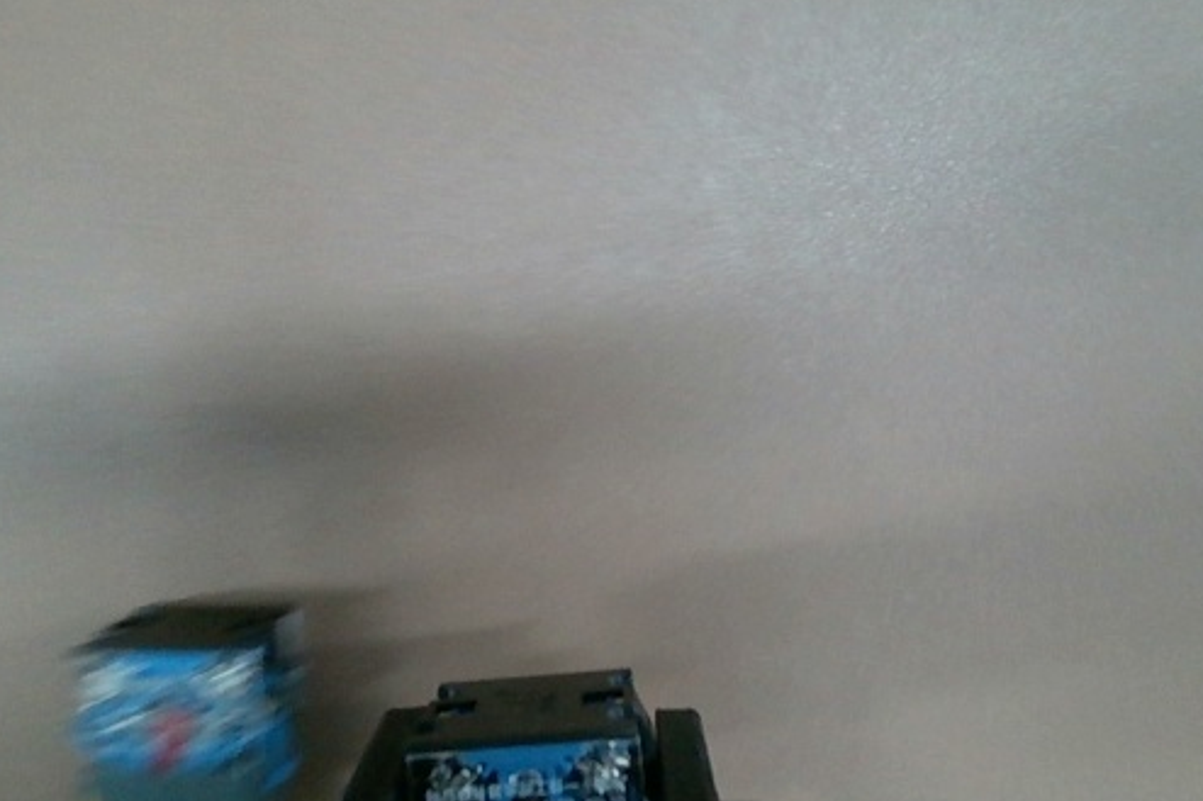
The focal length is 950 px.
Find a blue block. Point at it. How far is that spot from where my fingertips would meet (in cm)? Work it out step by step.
Where the fingertips would meet: pixel (540, 758), depth ~ 16.4 cm
Blue block: pixel (186, 719), depth ~ 18.0 cm
Ahead = object depth - fingertip depth = 18.0 - 16.4 = 1.6 cm
Right of the fingertips ~ -6.9 cm
Down from the fingertips ~ -0.1 cm
Distance = sqrt(ahead**2 + right**2 + down**2) = sqrt(1.6**2 + (-6.9)**2 + (-0.1)**2) = 7.1 cm
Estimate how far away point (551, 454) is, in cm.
19.9
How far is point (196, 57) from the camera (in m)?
0.187
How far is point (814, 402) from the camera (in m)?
0.199
